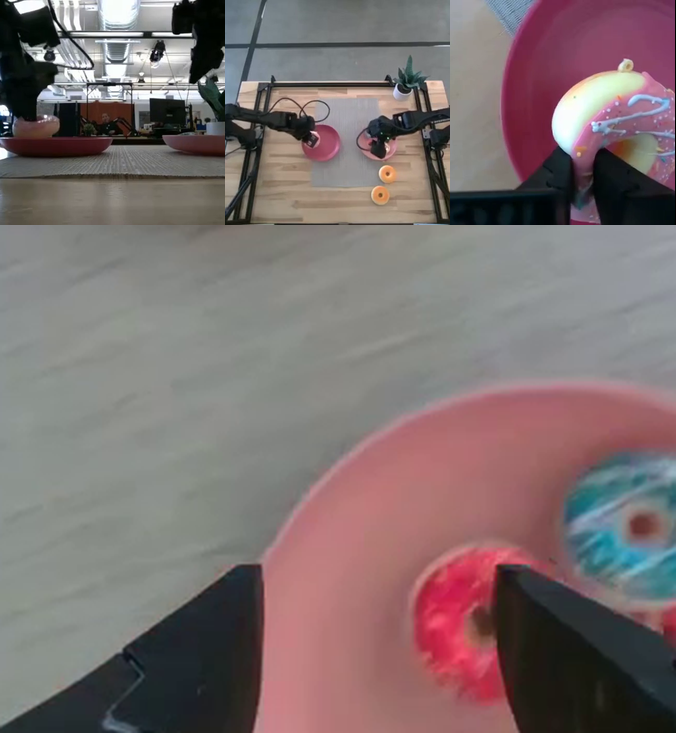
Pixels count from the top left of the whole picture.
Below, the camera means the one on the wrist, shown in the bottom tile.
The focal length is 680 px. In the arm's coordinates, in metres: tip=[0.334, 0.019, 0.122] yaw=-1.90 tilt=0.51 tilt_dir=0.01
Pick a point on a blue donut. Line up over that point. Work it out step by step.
Blue donut: at (650, 530)
Where the gripper would land: (422, 588)
Gap right in the picture ≈ 0.067 m
Gap up in the picture ≈ 0.018 m
Picture right, in the arm's axes = (cos(yaw), sin(yaw)) = (cos(-1.90), sin(-1.90)) = (-0.323, -0.946)
Picture up, in the arm's axes = (-sin(yaw), cos(yaw)) = (0.946, -0.323)
Move = gap right × picture right + gap up × picture up = 0.067 × (-0.323, -0.946) + 0.018 × (0.946, -0.323) = (-0.005, -0.069) m
Goal = tip + move = (0.334, 0.019) + (-0.005, -0.069) = (0.329, -0.050) m
Length of the move = √((-0.005)² + (-0.069)²) = 0.069 m
Lined up to begin with (within 0.02 m)? 0.069 ≥ 0.02, so no
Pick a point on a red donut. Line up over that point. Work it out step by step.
Red donut: at (462, 621)
Where the gripper would land: (422, 588)
Gap right in the picture ≈ 0.012 m
Gap up in the picture ≈ -0.011 m
Picture right, in the arm's axes = (cos(yaw), sin(yaw)) = (cos(-1.90), sin(-1.90)) = (-0.323, -0.946)
Picture up, in the arm's axes = (-sin(yaw), cos(yaw)) = (0.946, -0.323)
Move = gap right × picture right + gap up × picture up = 0.012 × (-0.323, -0.946) + (-0.011) × (0.946, -0.323) = (-0.014, -0.008) m
Goal = tip + move = (0.334, 0.019) + (-0.014, -0.008) = (0.320, 0.011) m
Length of the move = √((-0.014)² + (-0.008)²) = 0.016 m
Lined up to begin with (within 0.02 m)? 0.016 < 0.02, so yes
